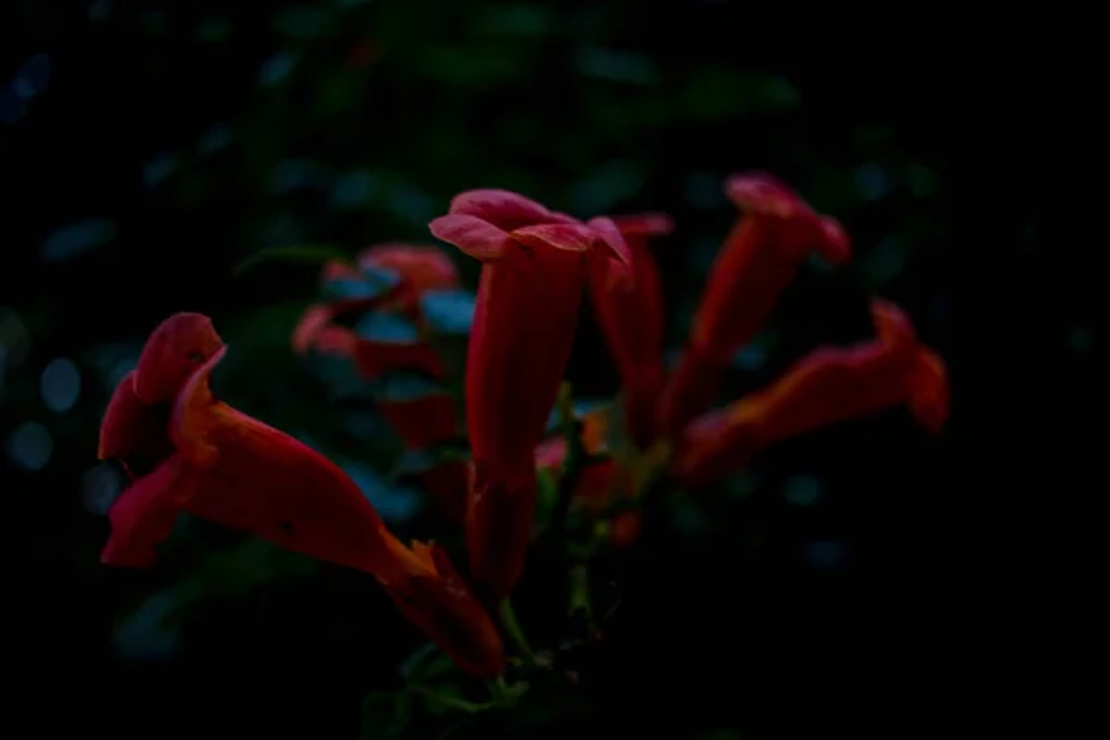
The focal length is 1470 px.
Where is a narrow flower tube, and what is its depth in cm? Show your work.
Location: (518, 354)
Opposite edges: (493, 594), (533, 202)
Size in the image = sqrt((533 - 493)^2 + (594 - 202)^2) = 394 px
Physical size ≈ 7.0 cm
Depth = focal length * physical size / size in the image = 1470 * 7.0 / 394 = 26.1 cm
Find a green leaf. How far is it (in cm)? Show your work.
Location: (291, 256)
Opposite edges: (235, 265), (345, 252)
Size in the image = sqrt((345 - 235)^2 + (265 - 252)^2) = 111 px
Physical size ≈ 2.2 cm
Depth = focal length * physical size / size in the image = 1470 * 2.2 / 111 = 29.1 cm
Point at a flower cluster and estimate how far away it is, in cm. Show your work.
Location: (507, 396)
Opposite edges: (115, 507), (900, 315)
Size in the image = sqrt((900 - 115)^2 + (507 - 315)^2) = 808 px
Physical size ≈ 15.2 cm
Depth = focal length * physical size / size in the image = 1470 * 15.2 / 808 = 27.7 cm
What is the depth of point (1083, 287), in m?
0.36
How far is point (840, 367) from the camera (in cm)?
32.2
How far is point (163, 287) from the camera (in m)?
0.37
